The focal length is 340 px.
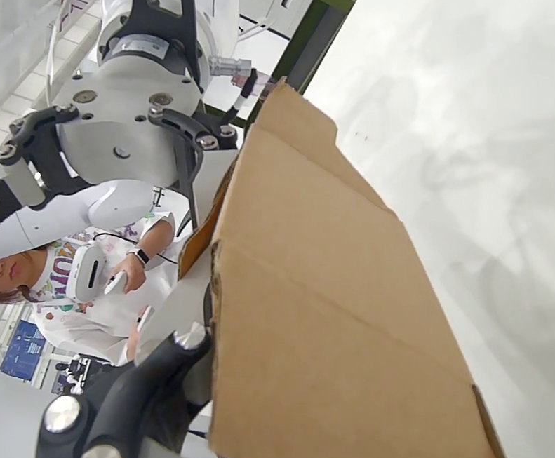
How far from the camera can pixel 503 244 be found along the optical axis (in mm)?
207

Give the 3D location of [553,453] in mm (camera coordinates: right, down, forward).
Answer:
(133, 107, 156)

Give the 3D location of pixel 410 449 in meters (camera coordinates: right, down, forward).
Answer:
(0.028, 0.045, 0.068)

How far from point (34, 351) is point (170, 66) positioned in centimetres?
527.3

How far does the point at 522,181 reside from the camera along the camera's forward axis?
0.20 meters

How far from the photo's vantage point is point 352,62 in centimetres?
41.1

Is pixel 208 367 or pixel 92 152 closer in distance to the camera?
pixel 208 367

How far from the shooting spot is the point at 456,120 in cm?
25.7

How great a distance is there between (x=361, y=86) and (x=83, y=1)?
6.95 m

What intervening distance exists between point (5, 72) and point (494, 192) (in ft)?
21.13

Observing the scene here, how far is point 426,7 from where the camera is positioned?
0.31m

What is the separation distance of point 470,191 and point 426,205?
0.120ft

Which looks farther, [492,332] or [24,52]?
[24,52]

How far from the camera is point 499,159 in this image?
0.724ft

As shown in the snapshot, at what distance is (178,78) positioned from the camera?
0.574ft

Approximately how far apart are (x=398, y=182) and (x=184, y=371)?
27.1cm

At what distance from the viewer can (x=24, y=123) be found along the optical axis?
139mm

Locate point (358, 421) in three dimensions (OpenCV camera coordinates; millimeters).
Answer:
(16, 38, 67)

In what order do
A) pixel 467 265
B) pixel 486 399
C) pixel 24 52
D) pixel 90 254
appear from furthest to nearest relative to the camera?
pixel 24 52, pixel 90 254, pixel 467 265, pixel 486 399

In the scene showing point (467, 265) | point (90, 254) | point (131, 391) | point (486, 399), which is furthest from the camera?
point (90, 254)

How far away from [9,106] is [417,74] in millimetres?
6153

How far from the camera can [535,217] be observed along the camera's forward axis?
193mm

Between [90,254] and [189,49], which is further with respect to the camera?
[90,254]
